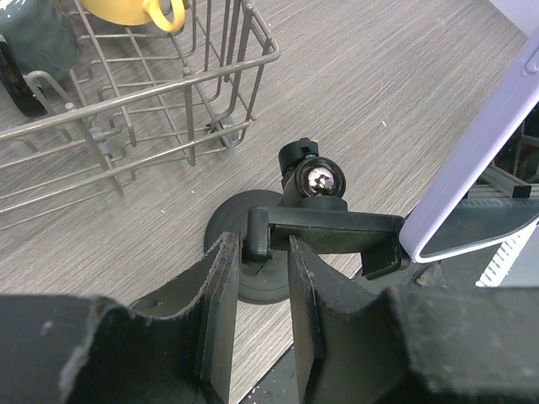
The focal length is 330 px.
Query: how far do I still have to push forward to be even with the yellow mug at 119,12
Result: around 9.9 inches
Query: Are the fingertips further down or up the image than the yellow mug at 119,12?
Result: down
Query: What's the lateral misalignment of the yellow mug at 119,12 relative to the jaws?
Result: 5.3 inches to the left
